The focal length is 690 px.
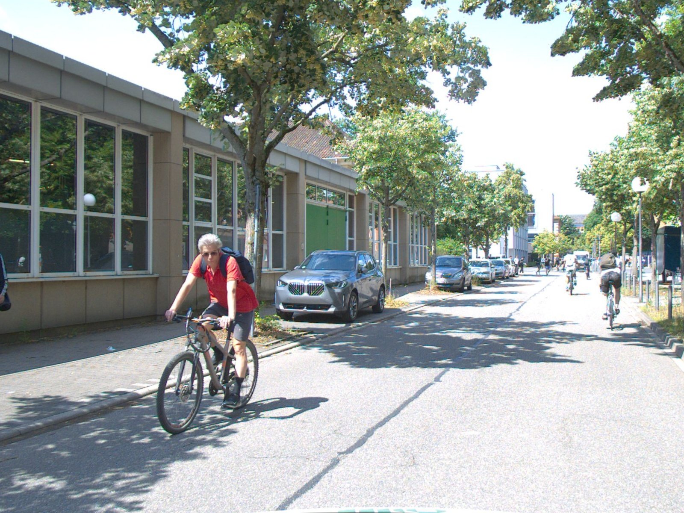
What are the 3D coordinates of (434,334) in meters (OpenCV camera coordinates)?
(1.87, 1.50, 13.95)

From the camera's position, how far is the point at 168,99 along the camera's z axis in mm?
15490

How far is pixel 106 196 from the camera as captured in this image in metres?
17.2

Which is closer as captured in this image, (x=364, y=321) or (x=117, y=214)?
(x=117, y=214)

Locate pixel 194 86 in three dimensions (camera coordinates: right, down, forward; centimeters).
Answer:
(-221, -243, 1038)

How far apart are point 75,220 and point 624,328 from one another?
1207 centimetres

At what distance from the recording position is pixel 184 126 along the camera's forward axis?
16272 millimetres

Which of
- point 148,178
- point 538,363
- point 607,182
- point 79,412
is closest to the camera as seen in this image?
point 79,412

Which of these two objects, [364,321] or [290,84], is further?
[364,321]

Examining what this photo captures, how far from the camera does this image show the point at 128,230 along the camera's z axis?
15.2 meters

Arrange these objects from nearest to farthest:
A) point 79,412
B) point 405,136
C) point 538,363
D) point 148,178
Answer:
point 79,412, point 538,363, point 148,178, point 405,136

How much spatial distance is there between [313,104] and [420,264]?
2637 centimetres

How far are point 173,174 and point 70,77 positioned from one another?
3.63 meters

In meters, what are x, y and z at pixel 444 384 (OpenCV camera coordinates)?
(1.25, 1.48, 8.35)

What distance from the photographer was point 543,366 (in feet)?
31.7

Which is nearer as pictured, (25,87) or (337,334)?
(25,87)

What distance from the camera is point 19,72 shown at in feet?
37.6

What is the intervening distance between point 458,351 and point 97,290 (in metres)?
7.35

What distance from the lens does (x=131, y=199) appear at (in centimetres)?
1683

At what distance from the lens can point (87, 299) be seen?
1362cm

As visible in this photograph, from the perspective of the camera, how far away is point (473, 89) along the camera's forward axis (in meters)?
12.2

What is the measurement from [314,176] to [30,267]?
12955 millimetres

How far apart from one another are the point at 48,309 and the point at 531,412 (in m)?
9.20
